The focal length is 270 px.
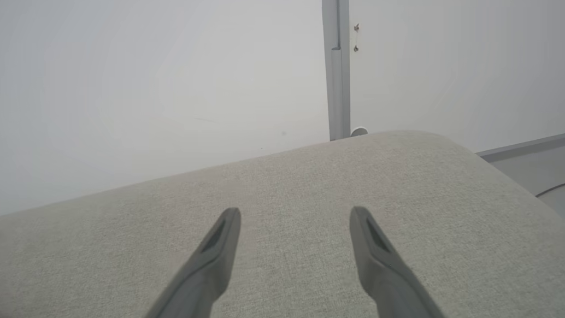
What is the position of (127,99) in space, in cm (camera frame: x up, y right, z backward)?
(10.4, -27.4, -48.1)

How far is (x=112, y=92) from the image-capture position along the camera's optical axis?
1.544 ft

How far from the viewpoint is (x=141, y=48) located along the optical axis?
0.447m

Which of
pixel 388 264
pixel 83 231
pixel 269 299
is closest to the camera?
pixel 388 264

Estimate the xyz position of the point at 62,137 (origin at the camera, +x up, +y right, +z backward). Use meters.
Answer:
(0.039, -0.400, -0.491)

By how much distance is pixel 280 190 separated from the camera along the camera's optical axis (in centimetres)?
32.7

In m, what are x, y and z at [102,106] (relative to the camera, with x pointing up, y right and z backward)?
(0.093, -0.316, -0.478)

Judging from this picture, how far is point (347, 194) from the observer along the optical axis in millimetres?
306

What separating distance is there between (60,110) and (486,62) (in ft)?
2.925

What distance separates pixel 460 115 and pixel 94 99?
818 mm

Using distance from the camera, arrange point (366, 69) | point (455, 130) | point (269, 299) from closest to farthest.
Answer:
point (269, 299)
point (366, 69)
point (455, 130)

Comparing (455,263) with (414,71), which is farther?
(414,71)

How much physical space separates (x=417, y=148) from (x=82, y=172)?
0.608 meters

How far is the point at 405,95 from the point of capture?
0.631m

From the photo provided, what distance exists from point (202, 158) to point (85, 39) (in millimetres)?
275

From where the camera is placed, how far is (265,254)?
24.7 centimetres

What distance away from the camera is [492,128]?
0.731 meters

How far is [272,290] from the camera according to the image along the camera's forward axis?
21.5 centimetres

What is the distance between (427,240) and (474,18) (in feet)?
1.863

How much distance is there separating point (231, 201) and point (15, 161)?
476 millimetres

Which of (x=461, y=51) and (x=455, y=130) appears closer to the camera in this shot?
(x=461, y=51)

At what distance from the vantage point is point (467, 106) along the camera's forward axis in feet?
2.220
